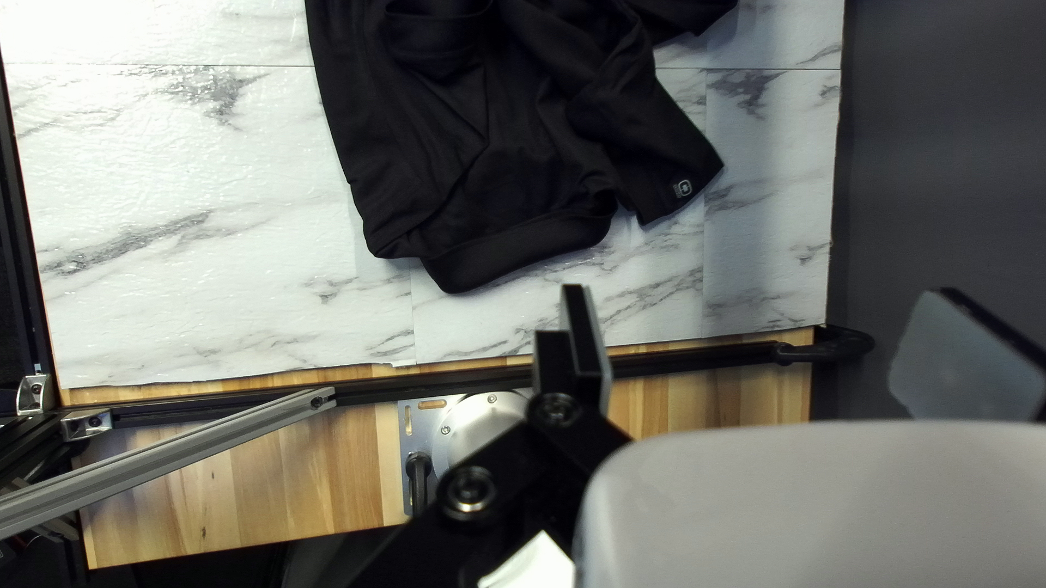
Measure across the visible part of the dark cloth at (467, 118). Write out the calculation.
Actual size ≈ 30.0 cm
Edges: (340, 160), (653, 58)
Size in pixels = √((653 - 340)² + (160 - 58)²) = 329 px
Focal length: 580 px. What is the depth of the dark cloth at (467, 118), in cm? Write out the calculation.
Depth = focal length × actual size / size in pixels = 580 × 30.0 / 329 = 52.9 cm
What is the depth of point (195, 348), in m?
0.513
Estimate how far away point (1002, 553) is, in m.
0.061
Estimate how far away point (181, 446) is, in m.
0.423
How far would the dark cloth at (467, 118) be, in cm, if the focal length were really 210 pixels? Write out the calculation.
Depth = focal length × actual size / size in pixels = 210 × 30.0 / 329 = 19.1 cm
